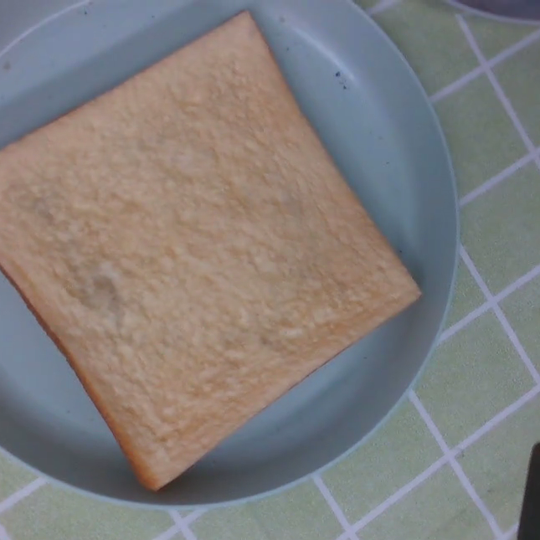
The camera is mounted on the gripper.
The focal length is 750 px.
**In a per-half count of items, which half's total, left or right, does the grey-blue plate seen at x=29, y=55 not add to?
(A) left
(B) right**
B

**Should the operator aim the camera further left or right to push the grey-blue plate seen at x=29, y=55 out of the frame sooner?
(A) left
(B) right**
B

